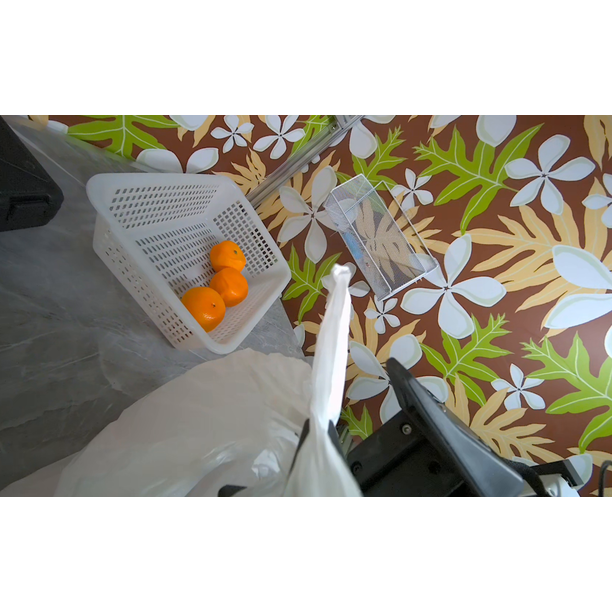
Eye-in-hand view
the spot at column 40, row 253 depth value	0.32 m
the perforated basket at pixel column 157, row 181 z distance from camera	0.38 m
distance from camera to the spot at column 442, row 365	0.61 m
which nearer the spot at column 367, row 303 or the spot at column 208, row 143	The spot at column 208, row 143
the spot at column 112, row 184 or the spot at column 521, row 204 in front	The spot at column 112, row 184
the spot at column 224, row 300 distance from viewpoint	0.49 m
